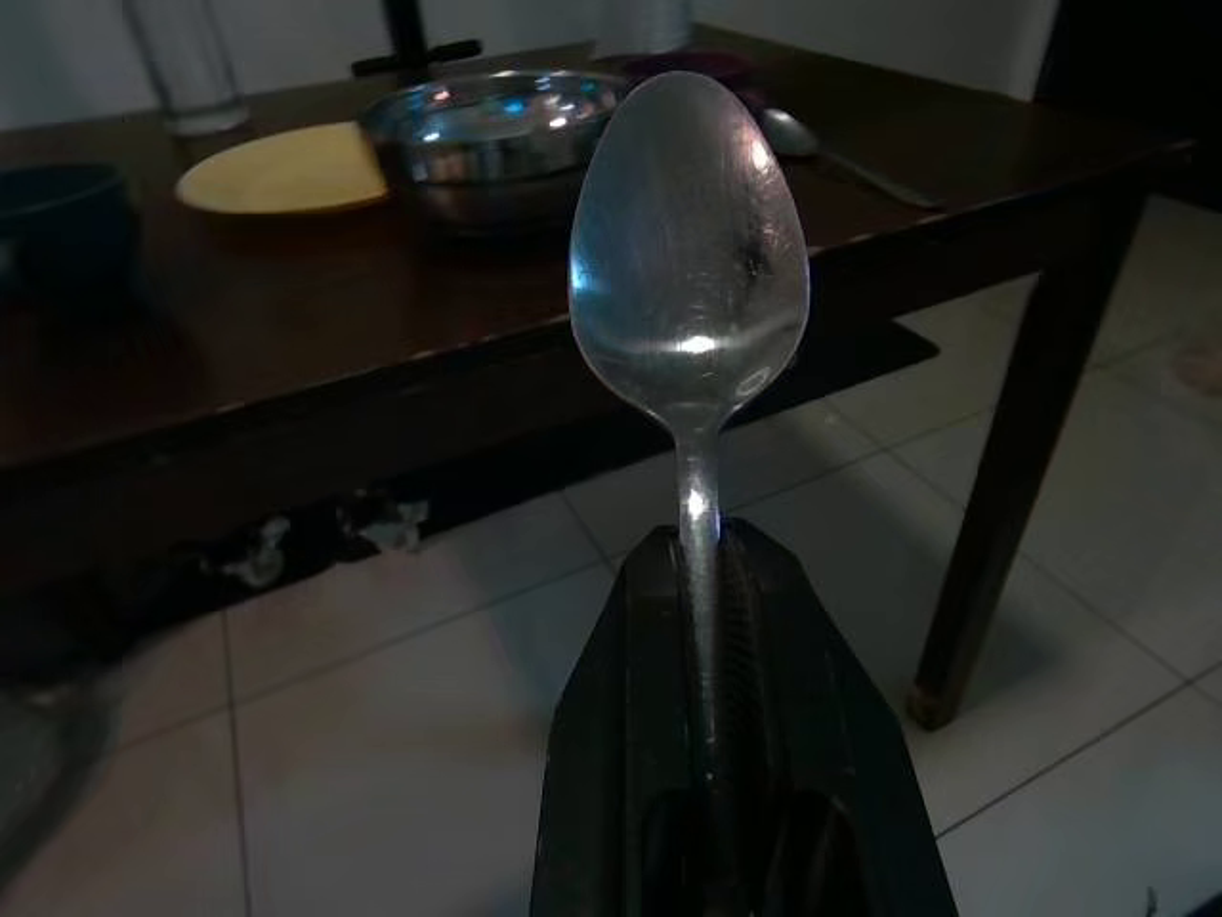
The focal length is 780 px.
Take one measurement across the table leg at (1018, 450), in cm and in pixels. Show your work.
True size ≈ 5.0 cm
Edge pixels: (988, 440), (1048, 461)
Size in pixels = sqrt((1048 - 988)^2 + (461 - 440)^2) = 64 px
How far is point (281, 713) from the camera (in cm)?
94.4
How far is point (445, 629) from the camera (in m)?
1.02
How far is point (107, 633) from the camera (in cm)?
101.3
